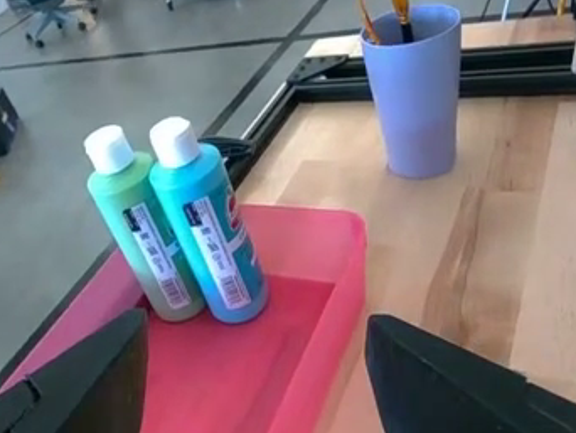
Prompt: Would sliding the lavender cup a little rightward in the image bring it nearer to the green bottle at pixel (x=133, y=226)?
Response: no

Prompt: Which has fewer pixel columns between it and the image's right edge: the green bottle at pixel (x=133, y=226) or the lavender cup?
Response: the lavender cup

